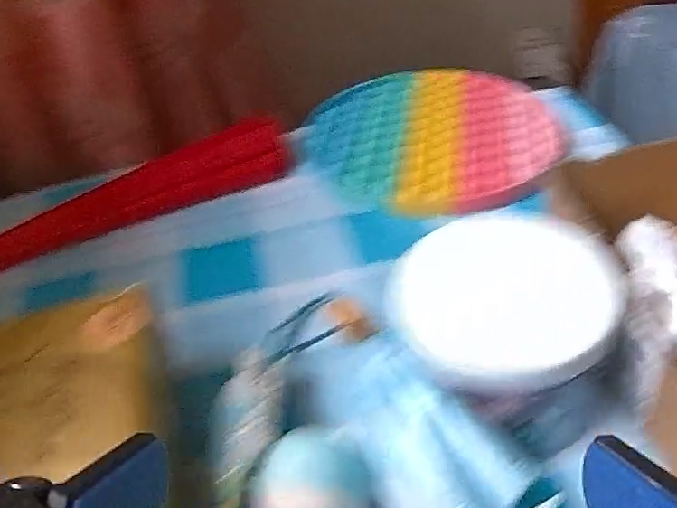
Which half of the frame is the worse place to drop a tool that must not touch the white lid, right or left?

Right

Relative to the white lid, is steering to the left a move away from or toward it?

Away from

